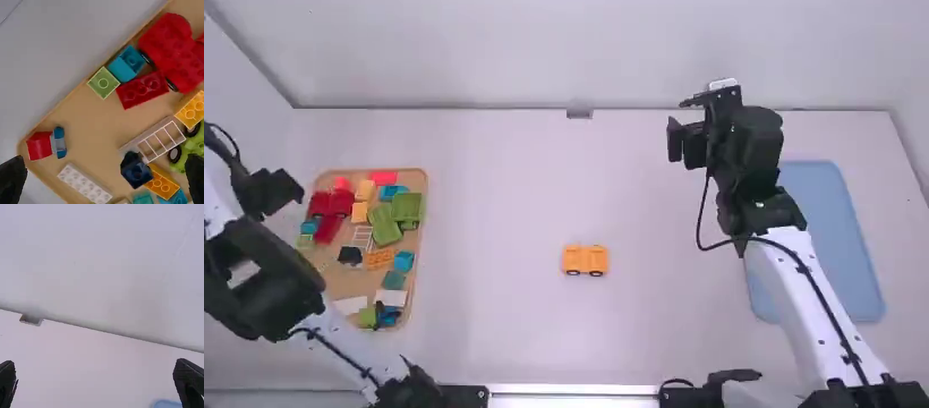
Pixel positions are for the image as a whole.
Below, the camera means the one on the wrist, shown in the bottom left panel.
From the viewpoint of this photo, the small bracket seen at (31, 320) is 50 cm away.
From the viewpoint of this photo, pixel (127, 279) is 40 cm away.
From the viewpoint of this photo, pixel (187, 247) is 33 cm away.
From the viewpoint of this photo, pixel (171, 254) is 34 cm away.
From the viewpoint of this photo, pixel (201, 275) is 37 cm away.
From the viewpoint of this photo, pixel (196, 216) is 29 cm away.
